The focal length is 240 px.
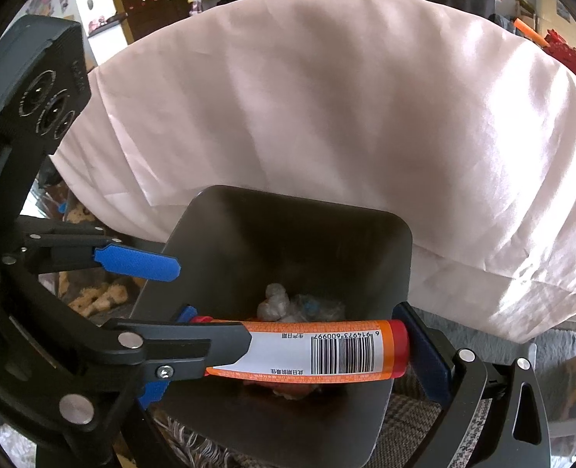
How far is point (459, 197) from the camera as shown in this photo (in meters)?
0.12

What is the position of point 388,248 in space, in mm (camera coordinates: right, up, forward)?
(84, -12, 186)

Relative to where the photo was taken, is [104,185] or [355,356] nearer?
[355,356]

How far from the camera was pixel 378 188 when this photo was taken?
15.6 cm

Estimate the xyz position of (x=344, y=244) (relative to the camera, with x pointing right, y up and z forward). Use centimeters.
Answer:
(5.3, -1.0, 21.9)

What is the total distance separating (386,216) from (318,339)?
0.393ft

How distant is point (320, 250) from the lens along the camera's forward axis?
242 mm

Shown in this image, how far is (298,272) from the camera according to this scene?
0.979ft

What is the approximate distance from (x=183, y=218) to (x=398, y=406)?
268 mm

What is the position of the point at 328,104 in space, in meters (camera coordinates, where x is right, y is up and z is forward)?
(0.023, 0.074, 0.119)

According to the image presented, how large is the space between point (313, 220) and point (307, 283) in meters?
0.13

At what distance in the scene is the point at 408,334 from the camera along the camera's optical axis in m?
0.08

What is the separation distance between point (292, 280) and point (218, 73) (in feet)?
0.87

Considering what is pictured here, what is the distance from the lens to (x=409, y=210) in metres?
0.15

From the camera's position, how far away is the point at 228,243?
10.00 inches

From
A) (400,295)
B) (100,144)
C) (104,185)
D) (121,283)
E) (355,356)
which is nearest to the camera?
(355,356)

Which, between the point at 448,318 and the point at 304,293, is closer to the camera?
the point at 448,318

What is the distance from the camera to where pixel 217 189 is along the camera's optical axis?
0.692ft

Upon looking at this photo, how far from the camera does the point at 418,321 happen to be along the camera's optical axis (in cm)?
8.3

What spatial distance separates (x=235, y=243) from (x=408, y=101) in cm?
22.0

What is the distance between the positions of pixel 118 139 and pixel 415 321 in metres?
0.29

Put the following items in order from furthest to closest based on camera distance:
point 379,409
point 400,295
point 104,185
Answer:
point 104,185 → point 400,295 → point 379,409

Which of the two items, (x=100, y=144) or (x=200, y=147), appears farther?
(x=100, y=144)
